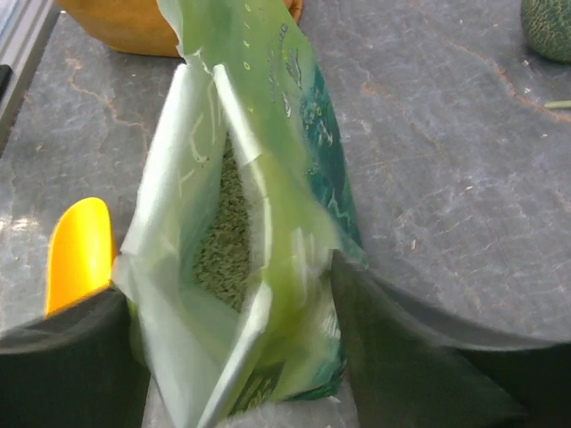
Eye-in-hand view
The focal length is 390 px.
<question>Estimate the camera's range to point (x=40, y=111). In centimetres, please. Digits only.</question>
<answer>46.5</answer>
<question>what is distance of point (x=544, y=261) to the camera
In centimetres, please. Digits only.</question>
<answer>33.6</answer>
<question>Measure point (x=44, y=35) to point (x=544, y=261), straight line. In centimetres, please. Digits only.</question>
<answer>69.5</answer>
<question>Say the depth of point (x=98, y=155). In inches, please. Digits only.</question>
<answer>16.5</answer>
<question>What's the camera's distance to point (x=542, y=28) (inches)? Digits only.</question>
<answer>16.3</answer>
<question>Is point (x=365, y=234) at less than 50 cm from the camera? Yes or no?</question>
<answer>yes</answer>
